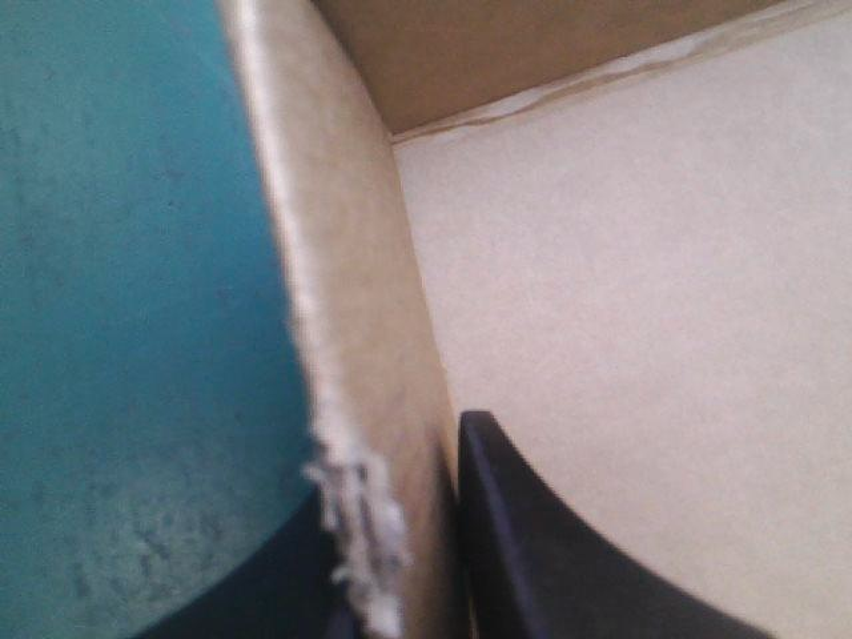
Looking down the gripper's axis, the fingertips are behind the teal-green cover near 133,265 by 7.0 centimetres.
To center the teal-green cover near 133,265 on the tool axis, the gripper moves 7.9 centimetres left and 1.4 centimetres up.
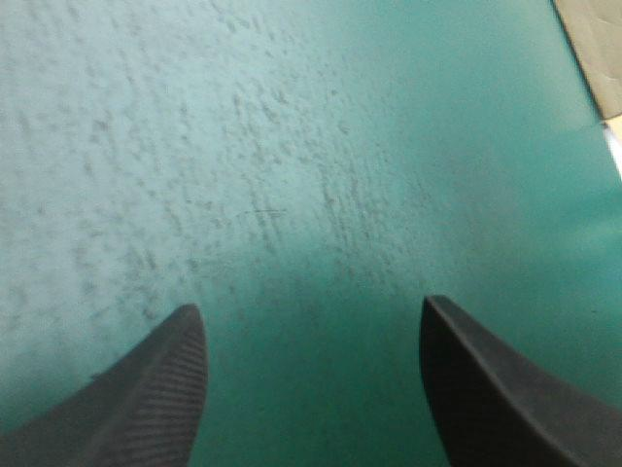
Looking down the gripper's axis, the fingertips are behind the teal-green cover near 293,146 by 16.6 centimetres.
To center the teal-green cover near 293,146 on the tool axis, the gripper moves 0.8 centimetres left and 0.9 centimetres up.
